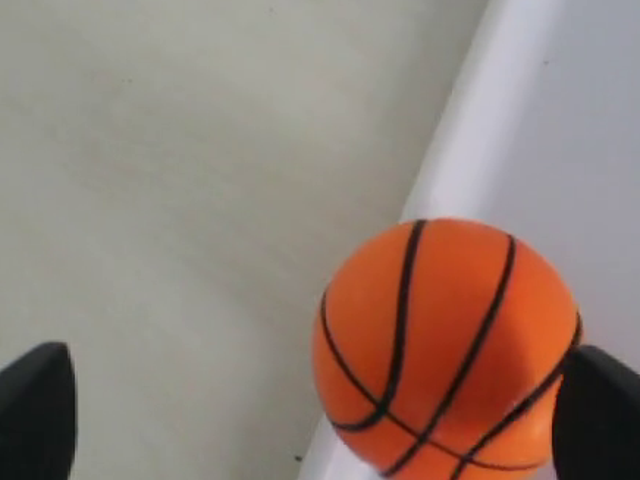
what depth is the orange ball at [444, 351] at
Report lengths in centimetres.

13.2 cm

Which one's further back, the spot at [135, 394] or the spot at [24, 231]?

the spot at [24, 231]

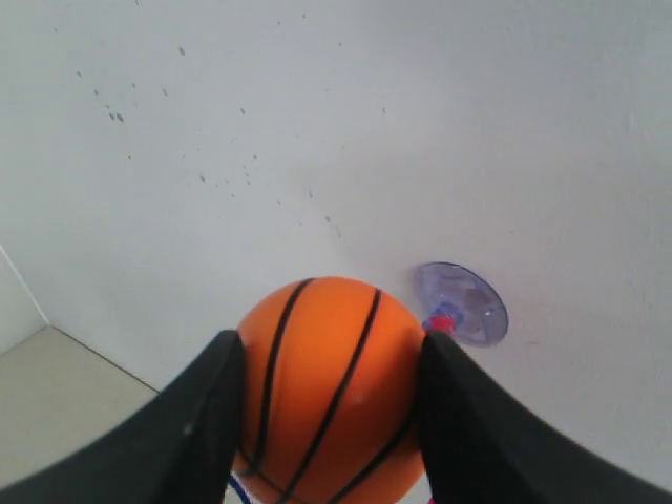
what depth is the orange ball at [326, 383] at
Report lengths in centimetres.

10.7 cm

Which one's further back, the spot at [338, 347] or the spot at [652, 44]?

the spot at [652, 44]

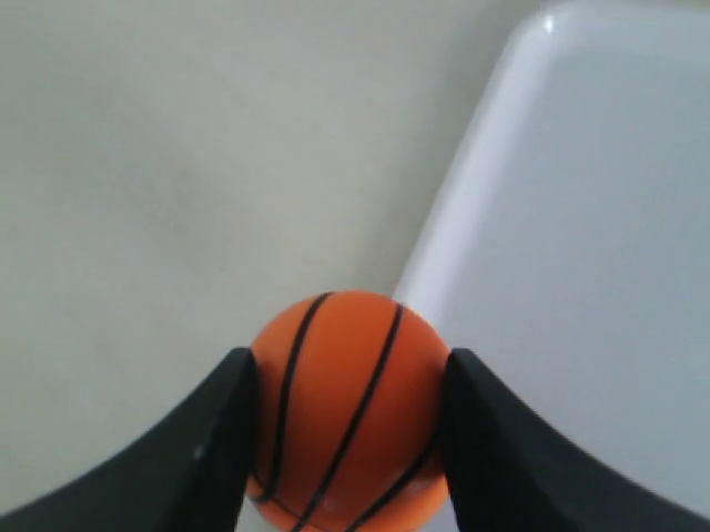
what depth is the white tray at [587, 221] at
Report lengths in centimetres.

20.8 cm

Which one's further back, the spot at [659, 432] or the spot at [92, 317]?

the spot at [92, 317]

